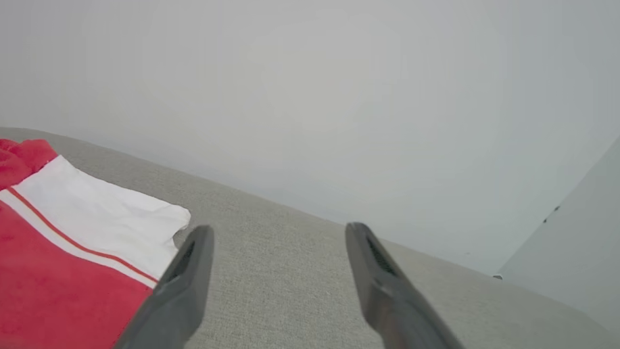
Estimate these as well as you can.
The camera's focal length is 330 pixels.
Query: Farther one, the point at (x=384, y=62) or the point at (x=370, y=174)?
Result: The point at (x=370, y=174).
Query: Farther one, the point at (x=228, y=43) or the point at (x=537, y=95)?
Result: The point at (x=537, y=95).
Query: Depth of the point at (x=149, y=136) from the viewer?
Result: 53.4 cm.
Query: So how far away from us is the point at (x=309, y=44) in this picture?
Result: 50.1 cm.
Query: how far is it the point at (x=370, y=174) to the point at (x=149, y=136)
Result: 39.2 cm.
